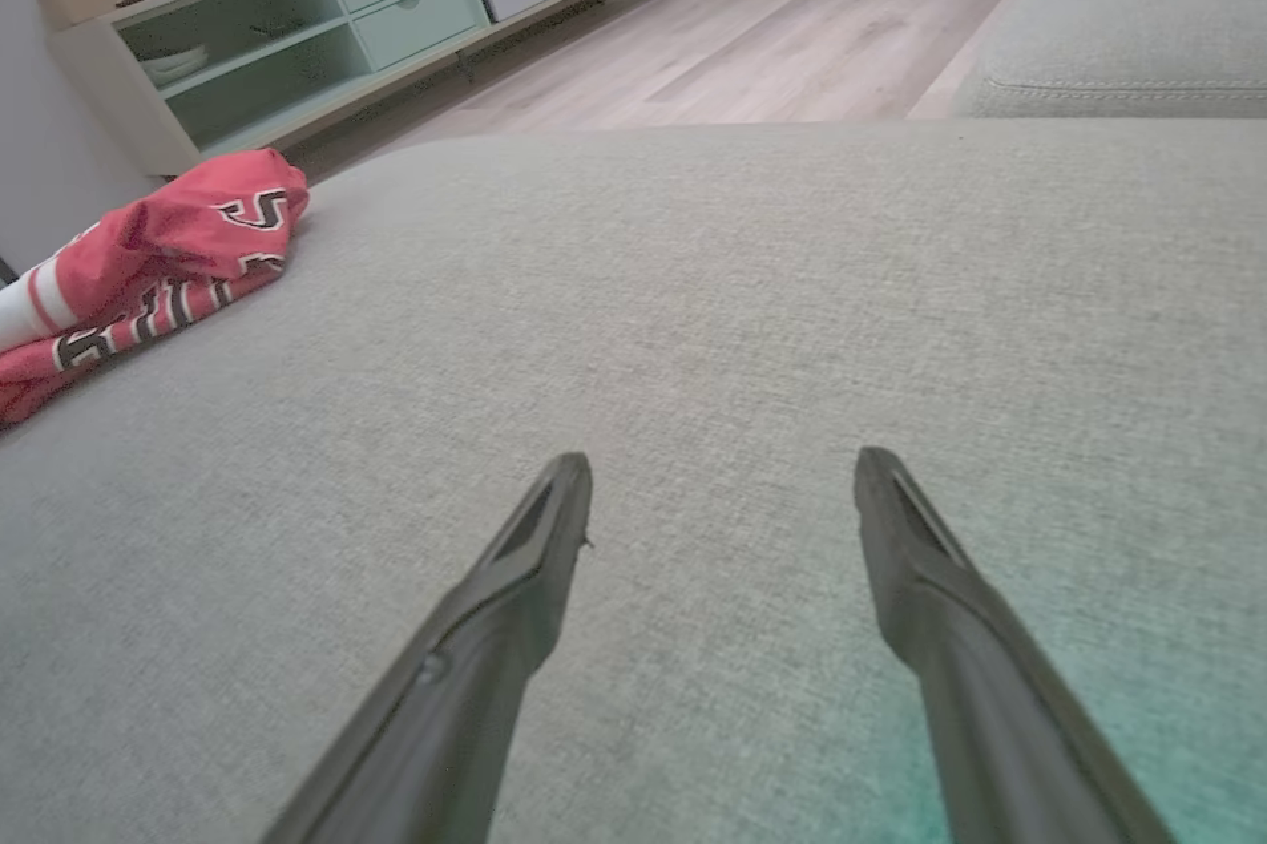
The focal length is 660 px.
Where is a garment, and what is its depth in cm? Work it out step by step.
Pixel: (182, 250)
Edge pixels: (52, 257), (110, 357)
Size in pixels = sqrt((110 - 52)^2 + (357 - 257)^2) = 116 px
True size: about 5.1 cm
Distance from the camera = focal length * true size / size in pixels = 660 * 5.1 / 116 = 29.0 cm
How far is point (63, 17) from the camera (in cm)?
139.7
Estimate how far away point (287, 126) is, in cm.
167.7
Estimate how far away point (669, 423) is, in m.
0.170
